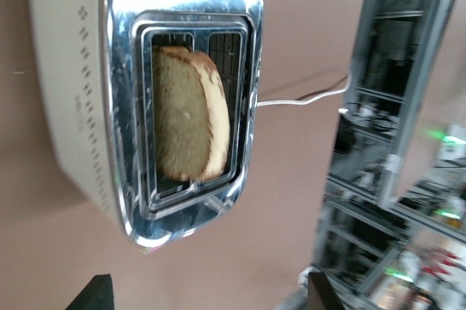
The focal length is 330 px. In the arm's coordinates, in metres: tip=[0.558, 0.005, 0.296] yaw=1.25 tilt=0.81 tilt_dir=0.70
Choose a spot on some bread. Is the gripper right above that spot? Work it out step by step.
Bread: pixel (189, 116)
Going straight down, the gripper lands at: (38, 116)
Gap right in the picture ≈ 0.060 m
Gap up in the picture ≈ 0.042 m
Picture right, in the arm's axes = (cos(yaw), sin(yaw)) = (cos(1.25), sin(1.25)) = (0.315, 0.949)
Picture up, in the arm's axes = (-sin(yaw), cos(yaw)) = (-0.949, 0.315)
Move = gap right × picture right + gap up × picture up = 0.060 × (0.315, 0.949) + 0.042 × (-0.949, 0.315) = (-0.021, 0.070) m
New position = tip + move = (0.558, 0.005) + (-0.021, 0.070) = (0.537, 0.075) m
Distance to move = √((-0.021)² + 0.070²) = 0.073 m
Lined up (within 0.02 m)? 0.073 ≥ 0.02, so no
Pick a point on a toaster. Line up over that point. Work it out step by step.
Toaster: pixel (78, 116)
Going straight down, the gripper lands at: (38, 116)
Gap right in the picture ≈ 0.009 m
Gap up in the picture ≈ 0.030 m
Picture right, in the arm's axes = (cos(yaw), sin(yaw)) = (cos(1.25), sin(1.25)) = (0.315, 0.949)
Picture up, in the arm's axes = (-sin(yaw), cos(yaw)) = (-0.949, 0.315)
Move = gap right × picture right + gap up × picture up = 0.009 × (0.315, 0.949) + 0.030 × (-0.949, 0.315) = (-0.026, 0.018) m
New position = tip + move = (0.558, 0.005) + (-0.026, 0.018) = (0.532, 0.023) m
Distance to move = √((-0.026)² + 0.018²) = 0.032 m
Lined up already (within 0.02 m)? 0.032 ≥ 0.02, so no
